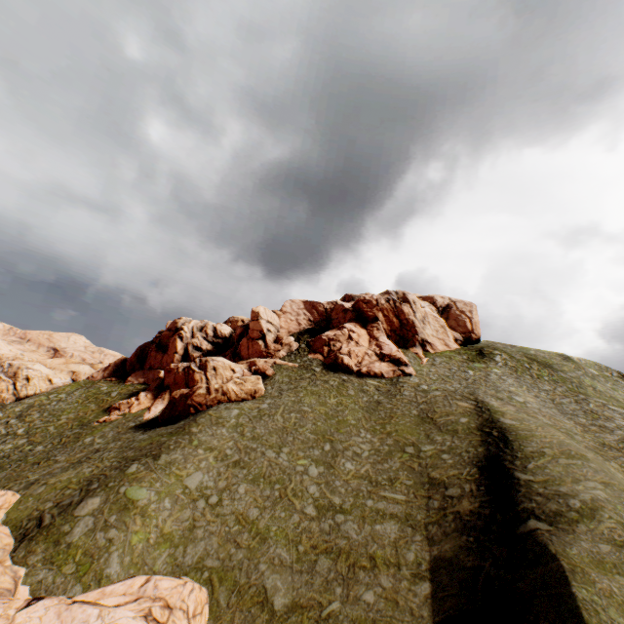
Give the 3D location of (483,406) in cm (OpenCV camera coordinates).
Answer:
(1752, 964, 3195)

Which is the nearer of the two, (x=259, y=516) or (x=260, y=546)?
(x=260, y=546)

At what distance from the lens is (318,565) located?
17141 millimetres

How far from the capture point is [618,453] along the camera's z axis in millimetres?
27250

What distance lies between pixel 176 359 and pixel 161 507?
33926 millimetres

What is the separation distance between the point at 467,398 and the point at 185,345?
43.5 meters

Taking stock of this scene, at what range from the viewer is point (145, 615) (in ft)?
41.4

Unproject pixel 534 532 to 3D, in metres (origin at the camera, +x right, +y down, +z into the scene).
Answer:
(10.07, 9.98, 14.10)

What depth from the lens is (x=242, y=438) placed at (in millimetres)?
27859

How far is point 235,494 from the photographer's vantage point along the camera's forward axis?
22047mm

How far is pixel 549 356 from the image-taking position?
53.1 meters

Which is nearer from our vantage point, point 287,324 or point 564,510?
point 564,510

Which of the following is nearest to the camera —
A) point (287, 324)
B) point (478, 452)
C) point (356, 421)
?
point (478, 452)

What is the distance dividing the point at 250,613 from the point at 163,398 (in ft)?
99.0

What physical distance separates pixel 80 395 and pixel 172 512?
118 feet

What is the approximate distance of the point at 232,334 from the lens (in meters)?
59.4

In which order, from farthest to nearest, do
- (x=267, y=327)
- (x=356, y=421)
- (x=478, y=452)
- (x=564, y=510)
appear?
(x=267, y=327) → (x=356, y=421) → (x=478, y=452) → (x=564, y=510)

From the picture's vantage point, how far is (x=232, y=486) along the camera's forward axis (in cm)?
2277

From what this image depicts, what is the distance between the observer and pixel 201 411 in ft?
106

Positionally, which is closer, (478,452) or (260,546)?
(260,546)

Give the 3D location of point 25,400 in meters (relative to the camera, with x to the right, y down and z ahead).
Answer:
(-40.59, 12.51, 44.25)

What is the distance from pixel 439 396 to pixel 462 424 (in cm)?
729

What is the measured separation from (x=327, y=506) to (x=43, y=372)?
52.1m
